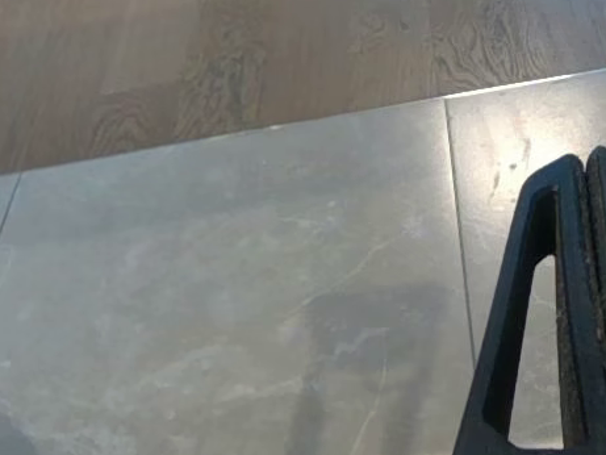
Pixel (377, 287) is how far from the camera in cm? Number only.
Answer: 96.9
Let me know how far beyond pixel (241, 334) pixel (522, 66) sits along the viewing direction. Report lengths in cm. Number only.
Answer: 15.2
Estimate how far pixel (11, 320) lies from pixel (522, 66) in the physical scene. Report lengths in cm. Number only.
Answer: 71.4
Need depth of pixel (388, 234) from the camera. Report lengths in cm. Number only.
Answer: 101.4
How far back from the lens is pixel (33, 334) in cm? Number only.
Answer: 108.2
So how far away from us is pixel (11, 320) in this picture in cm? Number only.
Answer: 110.8
